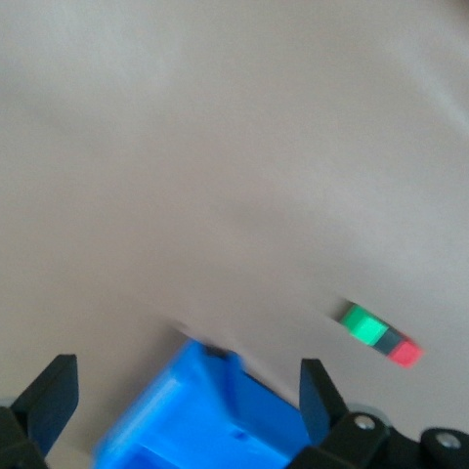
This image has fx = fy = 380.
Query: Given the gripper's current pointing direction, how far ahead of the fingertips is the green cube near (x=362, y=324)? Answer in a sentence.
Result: Along the tool axis, the green cube near (x=362, y=324) sits beyond the tool tip by 12.7in.
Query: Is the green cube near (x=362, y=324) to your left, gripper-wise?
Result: No
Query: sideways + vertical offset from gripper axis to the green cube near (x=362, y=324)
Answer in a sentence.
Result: In the gripper's frame, pointing the fingers straight at the green cube near (x=362, y=324) calls for a shift of 8.1in right and 3.1in down.
